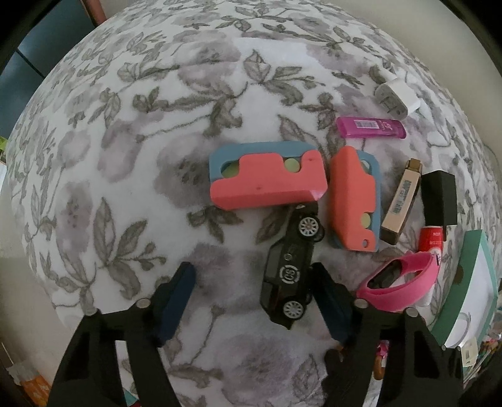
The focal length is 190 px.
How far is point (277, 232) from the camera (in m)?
0.126
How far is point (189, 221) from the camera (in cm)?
12.5
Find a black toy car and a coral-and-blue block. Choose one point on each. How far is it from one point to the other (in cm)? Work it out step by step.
Black toy car: pixel (289, 266), depth ≈ 9.9 cm
Coral-and-blue block: pixel (267, 178), depth ≈ 11.0 cm
Gap in the image plane ≈ 5.0 cm
Depth gap = 11.0 − 9.9 = 1.1 cm
Distance = √(gap in the image plane² + depth gap²) = √(5.0² + 1.1²) = 5.1 cm
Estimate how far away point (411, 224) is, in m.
0.131
